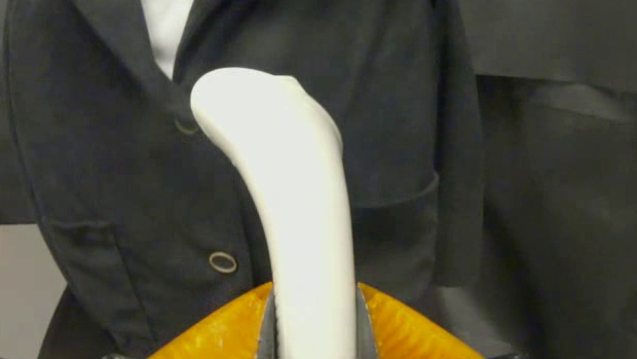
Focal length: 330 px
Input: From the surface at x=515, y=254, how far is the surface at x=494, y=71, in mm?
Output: Estimated: 395 mm.
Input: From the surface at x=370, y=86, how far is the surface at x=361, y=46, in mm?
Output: Estimated: 34 mm.
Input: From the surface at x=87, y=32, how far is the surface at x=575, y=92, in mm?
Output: Estimated: 559 mm.
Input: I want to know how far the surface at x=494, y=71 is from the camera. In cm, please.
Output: I'd estimate 44.4 cm.
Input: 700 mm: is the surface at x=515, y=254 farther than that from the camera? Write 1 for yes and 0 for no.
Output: 0
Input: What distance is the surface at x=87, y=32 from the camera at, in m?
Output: 0.167 m or so.
